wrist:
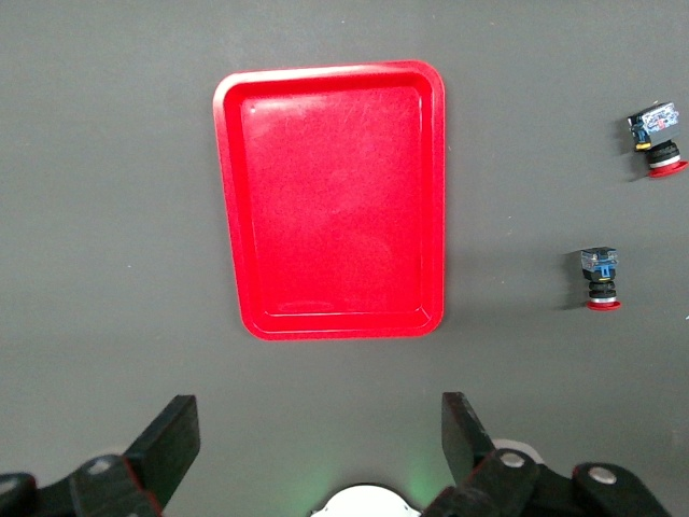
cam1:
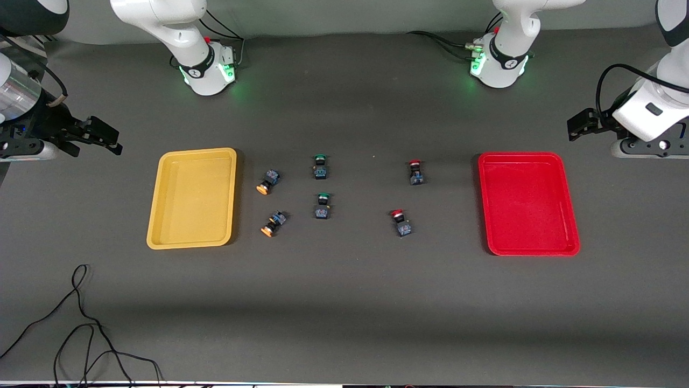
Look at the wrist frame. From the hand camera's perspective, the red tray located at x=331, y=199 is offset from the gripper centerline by 11 centimeters up.
